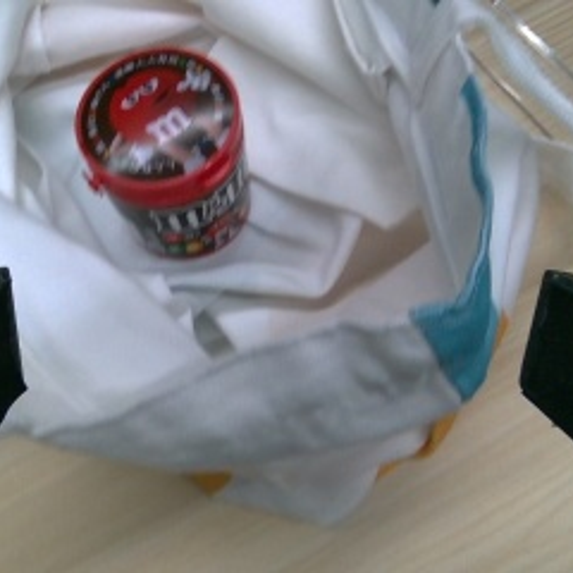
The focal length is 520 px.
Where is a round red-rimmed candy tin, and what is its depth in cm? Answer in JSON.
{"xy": [158, 115], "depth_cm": 19.2}
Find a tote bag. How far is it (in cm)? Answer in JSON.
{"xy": [266, 366], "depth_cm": 14.0}
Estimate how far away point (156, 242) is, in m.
0.224
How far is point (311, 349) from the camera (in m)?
0.136
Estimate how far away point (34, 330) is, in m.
0.184
